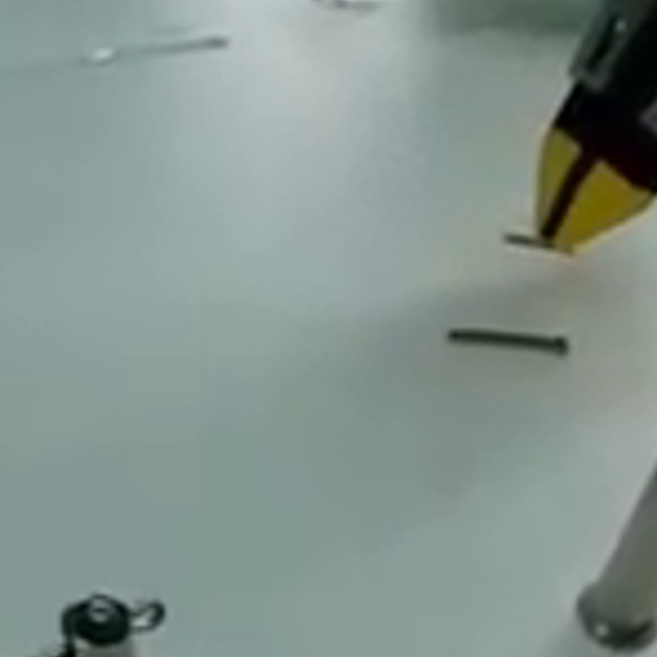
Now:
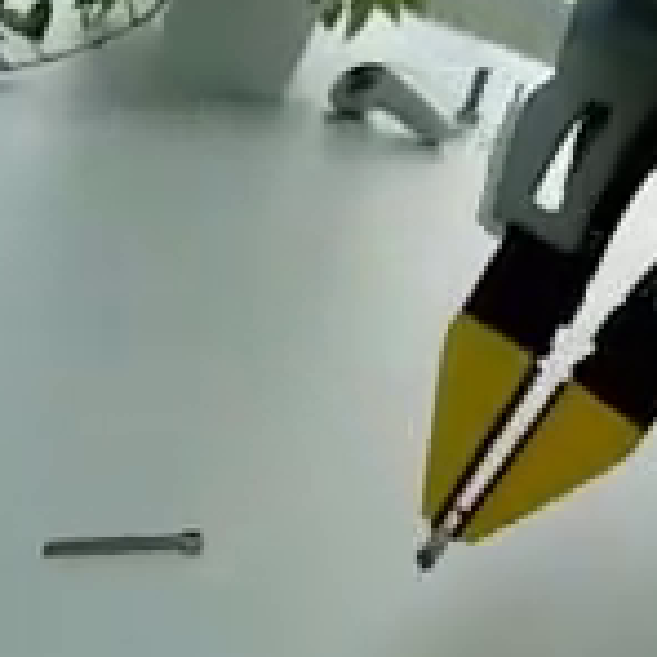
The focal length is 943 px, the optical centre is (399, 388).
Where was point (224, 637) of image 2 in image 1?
[582, 413]
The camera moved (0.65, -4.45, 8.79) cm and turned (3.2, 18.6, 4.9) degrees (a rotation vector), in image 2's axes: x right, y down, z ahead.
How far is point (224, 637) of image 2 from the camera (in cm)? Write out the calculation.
Same point in image 1: (582, 413)
Lens distortion: too large to triangulate
Depth ≈ 26.6 cm
